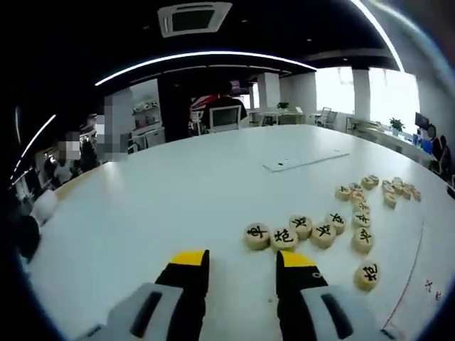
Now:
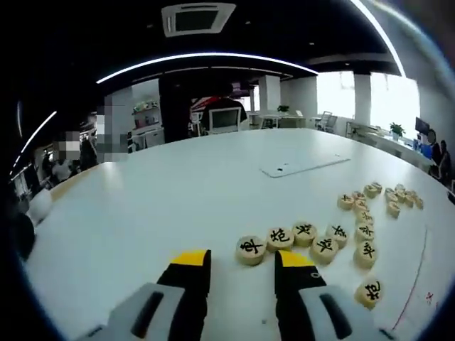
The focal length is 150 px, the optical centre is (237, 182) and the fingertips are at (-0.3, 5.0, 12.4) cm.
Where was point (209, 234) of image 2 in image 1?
[209, 232]
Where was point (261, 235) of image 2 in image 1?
[266, 223]
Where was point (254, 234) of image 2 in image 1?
[258, 223]
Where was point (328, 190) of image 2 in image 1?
[326, 183]
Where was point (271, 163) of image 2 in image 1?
[272, 158]
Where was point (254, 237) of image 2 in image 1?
[260, 225]
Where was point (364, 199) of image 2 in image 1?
[361, 191]
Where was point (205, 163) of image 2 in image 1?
[207, 160]
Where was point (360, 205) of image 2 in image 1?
[356, 196]
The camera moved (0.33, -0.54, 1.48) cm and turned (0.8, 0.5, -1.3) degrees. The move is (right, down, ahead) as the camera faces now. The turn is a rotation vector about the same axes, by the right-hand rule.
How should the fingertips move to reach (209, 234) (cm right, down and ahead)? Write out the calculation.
Same point in image 1: (209, 232)
Lens distortion: small
With the camera's turn undone = (209, 232) rotated by (-0.8, -0.5, 1.3) degrees = (206, 234)
Shift in x = 206 - 209 = -3 px, too small to triangulate
Estimated depth: about 15.4 cm
Right of the camera: about -3.1 cm
Down from the camera: about 5.7 cm
Offset = (right, down, depth) - fingertips = (-3.1, 5.7, 15.4) - (-0.3, 5.0, 12.4) = (-2.8, 0.7, 3.0) cm
Would the fingertips close on that exact spot? no
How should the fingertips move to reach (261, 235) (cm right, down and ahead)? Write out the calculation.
Same point in image 1: (266, 223)
Lens distortion: small
With the camera's turn undone = (266, 223) rotated by (-0.8, -0.5, 1.3) degrees = (264, 226)
Shift in y = 226 - 235 = -9 px, too small to triangulate
Estimated depth: about 14.9 cm
Right of the camera: about 2.5 cm
Down from the camera: about 5.6 cm
Offset = (right, down, depth) - fingertips = (2.5, 5.6, 14.9) - (-0.3, 5.0, 12.4) = (2.8, 0.6, 2.5) cm
Would the fingertips close on that exact spot? no
